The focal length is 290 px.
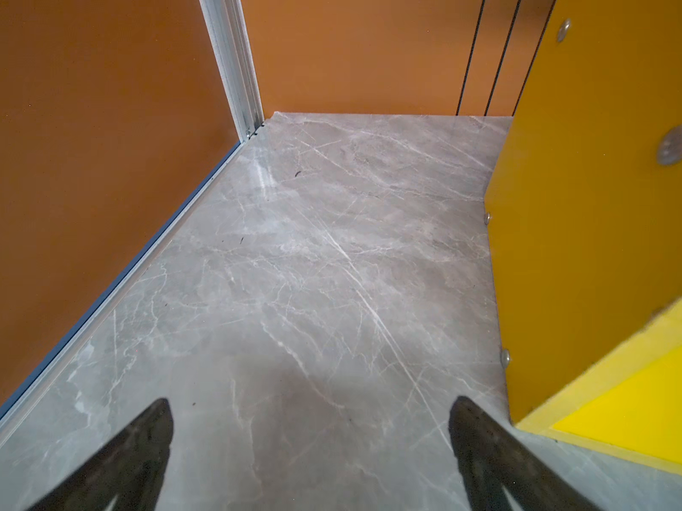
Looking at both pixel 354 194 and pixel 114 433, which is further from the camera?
pixel 354 194

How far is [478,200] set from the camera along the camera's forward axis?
302 mm

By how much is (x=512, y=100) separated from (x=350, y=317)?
38.8 cm

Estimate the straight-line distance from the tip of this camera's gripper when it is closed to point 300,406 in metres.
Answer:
0.10

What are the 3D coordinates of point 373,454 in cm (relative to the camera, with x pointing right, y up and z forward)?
(1.7, -10.3, 16.4)

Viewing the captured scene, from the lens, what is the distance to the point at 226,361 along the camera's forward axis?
7.83 inches

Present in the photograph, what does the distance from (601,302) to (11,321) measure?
366 mm

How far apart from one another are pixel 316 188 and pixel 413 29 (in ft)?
0.80

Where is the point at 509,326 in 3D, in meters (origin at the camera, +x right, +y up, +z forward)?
(0.105, -0.042, 0.194)

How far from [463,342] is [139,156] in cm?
37.2

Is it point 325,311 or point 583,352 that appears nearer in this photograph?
point 583,352

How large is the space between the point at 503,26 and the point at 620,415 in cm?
39.7

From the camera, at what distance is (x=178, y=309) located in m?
0.23

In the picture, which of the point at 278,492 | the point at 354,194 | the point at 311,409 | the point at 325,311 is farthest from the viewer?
the point at 354,194

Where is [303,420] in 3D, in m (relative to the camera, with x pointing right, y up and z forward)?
(-0.024, -0.094, 0.174)

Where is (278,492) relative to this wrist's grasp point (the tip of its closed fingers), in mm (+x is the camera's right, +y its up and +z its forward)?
(-23, -69, 58)

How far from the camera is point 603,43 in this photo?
140 mm

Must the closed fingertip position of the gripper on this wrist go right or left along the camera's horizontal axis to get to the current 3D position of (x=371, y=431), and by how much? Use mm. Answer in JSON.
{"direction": "right", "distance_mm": 27}

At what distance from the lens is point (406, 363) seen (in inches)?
7.71

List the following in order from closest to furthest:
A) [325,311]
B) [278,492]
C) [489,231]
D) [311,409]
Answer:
[278,492] → [311,409] → [325,311] → [489,231]

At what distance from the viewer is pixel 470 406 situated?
9.3cm

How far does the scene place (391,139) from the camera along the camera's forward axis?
39.3 cm

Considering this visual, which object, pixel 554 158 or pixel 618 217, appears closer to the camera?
pixel 618 217

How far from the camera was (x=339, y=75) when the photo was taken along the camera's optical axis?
0.43 m

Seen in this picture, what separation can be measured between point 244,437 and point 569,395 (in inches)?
6.50

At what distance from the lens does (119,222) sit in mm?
294

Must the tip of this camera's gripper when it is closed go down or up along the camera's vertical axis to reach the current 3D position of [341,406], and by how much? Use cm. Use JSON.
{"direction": "down", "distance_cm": 3.8}
